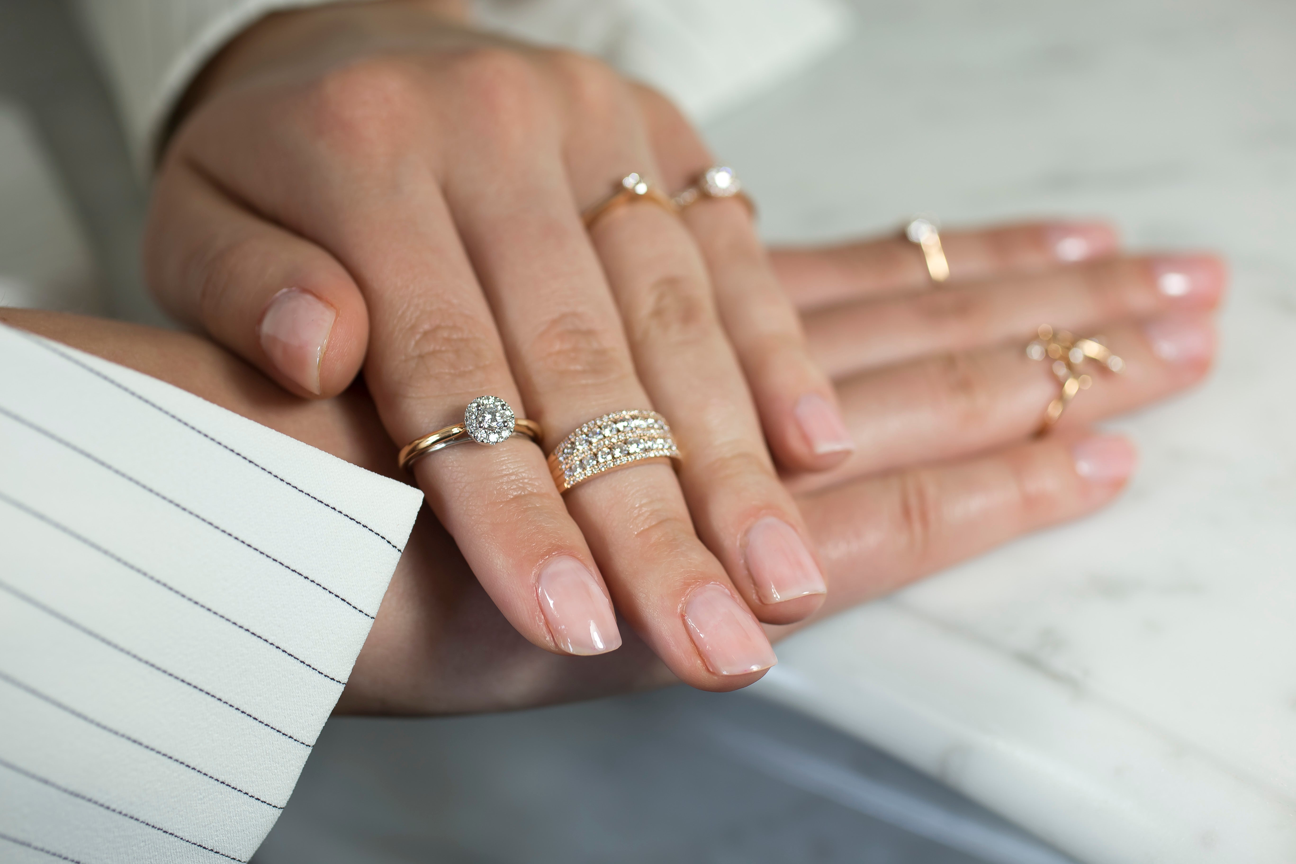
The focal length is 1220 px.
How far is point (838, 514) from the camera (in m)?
0.198
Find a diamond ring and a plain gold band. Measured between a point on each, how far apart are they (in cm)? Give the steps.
Diamond ring: pixel (473, 428), depth ≈ 16.6 cm
Plain gold band: pixel (456, 438), depth ≈ 16.8 cm
Difference across the image ≈ 0.3 cm
Depth difference = 16.8 - 16.6 = 0.2 cm
Total distance = √(difference across the image² + depth difference²) = √(0.3² + 0.2²) = 0.4 cm
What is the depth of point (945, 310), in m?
0.238
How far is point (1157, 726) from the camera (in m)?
0.173
